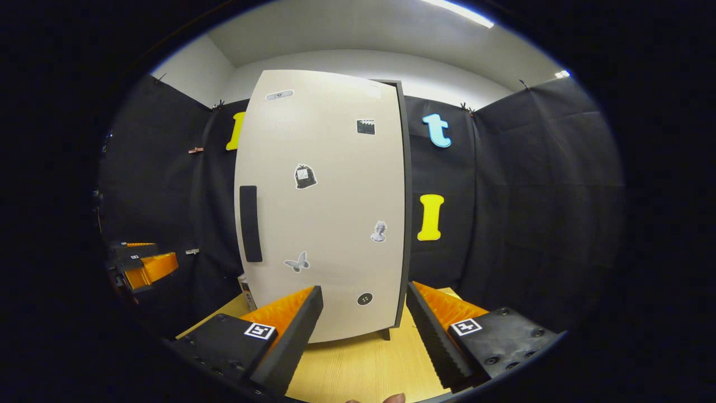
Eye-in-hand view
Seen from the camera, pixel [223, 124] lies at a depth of 71.1 centimeters.
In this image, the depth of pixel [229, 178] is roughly 74.7 centimeters.
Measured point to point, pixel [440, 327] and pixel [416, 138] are 96.7 centimeters apart.
